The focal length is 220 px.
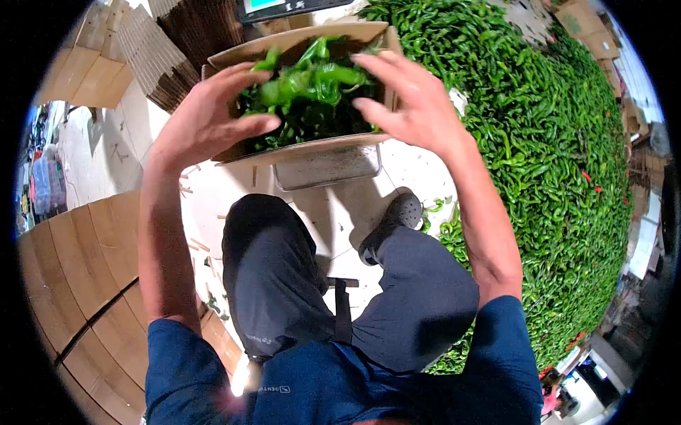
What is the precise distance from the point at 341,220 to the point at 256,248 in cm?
44.0

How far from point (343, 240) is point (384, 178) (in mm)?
242

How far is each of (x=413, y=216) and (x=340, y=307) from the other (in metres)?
0.368

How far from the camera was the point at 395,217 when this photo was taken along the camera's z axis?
652 millimetres

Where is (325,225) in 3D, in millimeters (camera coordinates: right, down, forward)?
(-68, 34, 694)

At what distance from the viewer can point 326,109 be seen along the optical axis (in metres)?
0.382

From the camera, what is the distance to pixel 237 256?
0.277 metres

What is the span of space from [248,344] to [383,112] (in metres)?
0.434

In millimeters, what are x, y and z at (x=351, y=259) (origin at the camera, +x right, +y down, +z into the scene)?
(15, 152, 737)

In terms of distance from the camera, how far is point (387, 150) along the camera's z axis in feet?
2.147

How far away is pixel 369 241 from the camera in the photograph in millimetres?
674

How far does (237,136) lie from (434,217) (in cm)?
67.8

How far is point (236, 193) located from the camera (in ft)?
2.134

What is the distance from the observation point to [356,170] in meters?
0.573

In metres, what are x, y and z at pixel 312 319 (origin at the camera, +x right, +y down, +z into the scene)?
(-0.062, 0.188, 0.353)

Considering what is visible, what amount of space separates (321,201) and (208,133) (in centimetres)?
51.7

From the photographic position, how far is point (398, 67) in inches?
7.59

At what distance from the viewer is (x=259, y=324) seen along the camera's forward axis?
0.292 meters
